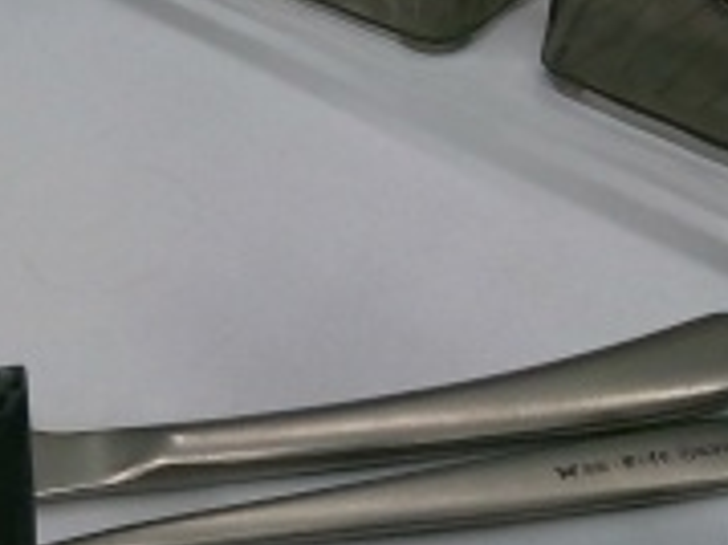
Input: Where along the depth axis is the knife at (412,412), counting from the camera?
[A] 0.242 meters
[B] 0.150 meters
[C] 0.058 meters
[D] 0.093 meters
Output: B
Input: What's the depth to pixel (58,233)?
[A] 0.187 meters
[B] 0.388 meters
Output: A
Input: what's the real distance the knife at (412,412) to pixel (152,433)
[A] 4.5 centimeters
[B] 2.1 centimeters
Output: A
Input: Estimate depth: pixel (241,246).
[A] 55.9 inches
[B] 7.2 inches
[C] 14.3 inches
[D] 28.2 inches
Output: B
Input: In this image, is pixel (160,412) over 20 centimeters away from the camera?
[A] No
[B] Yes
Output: A
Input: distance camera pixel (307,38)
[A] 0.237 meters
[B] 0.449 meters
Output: A
